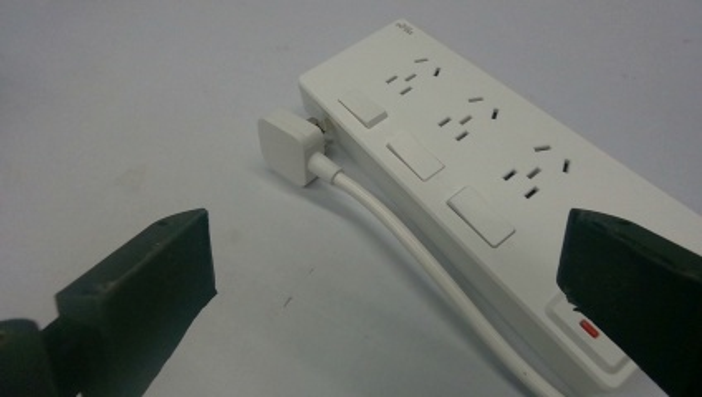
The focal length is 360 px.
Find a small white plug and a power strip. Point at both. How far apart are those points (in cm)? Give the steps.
Small white plug: pixel (290, 138), depth ~ 18.6 cm
Power strip: pixel (484, 169), depth ~ 17.3 cm
Difference across the image ~ 9.7 cm
Depth difference = 18.6 - 17.3 = 1.3 cm
Distance = sqrt(difference across the image**2 + depth difference**2) = sqrt(9.7**2 + 1.3**2) = 9.8 cm
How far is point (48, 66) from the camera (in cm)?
30.6
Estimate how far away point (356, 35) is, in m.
0.276
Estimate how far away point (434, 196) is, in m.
0.170
